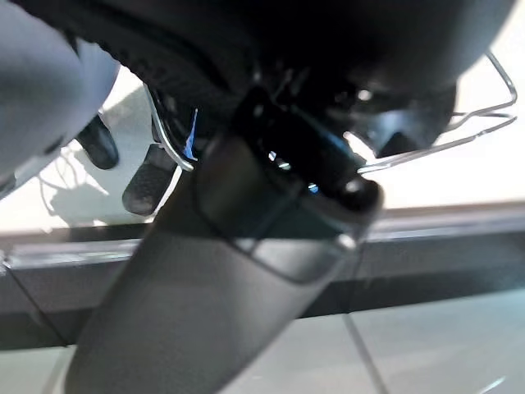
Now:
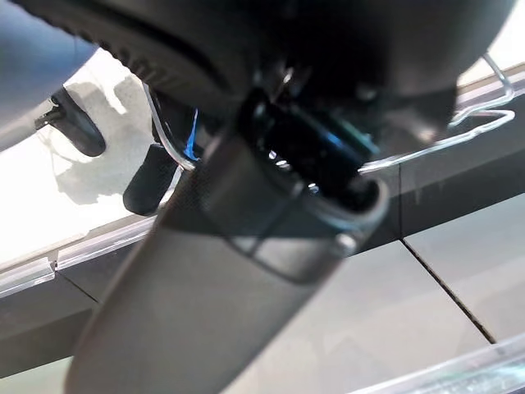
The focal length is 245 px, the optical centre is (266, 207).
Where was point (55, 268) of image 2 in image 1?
[8, 265]
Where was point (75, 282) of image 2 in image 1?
[24, 284]
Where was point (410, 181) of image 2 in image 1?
[366, 271]
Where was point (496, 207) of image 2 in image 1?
[425, 305]
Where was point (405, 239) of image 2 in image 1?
[351, 314]
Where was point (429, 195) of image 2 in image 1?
[377, 284]
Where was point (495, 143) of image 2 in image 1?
[436, 257]
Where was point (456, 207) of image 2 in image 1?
[395, 297]
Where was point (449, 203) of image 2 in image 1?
[391, 293]
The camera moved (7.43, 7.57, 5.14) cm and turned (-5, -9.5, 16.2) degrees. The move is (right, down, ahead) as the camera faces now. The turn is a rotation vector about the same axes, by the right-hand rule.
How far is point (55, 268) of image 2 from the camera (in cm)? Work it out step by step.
In image 1: (8, 265)
Lens distortion: too large to triangulate
Estimated depth: about 55.7 cm
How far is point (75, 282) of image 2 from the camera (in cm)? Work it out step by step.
In image 1: (24, 284)
Lens distortion: too large to triangulate
Estimated depth: about 59.1 cm
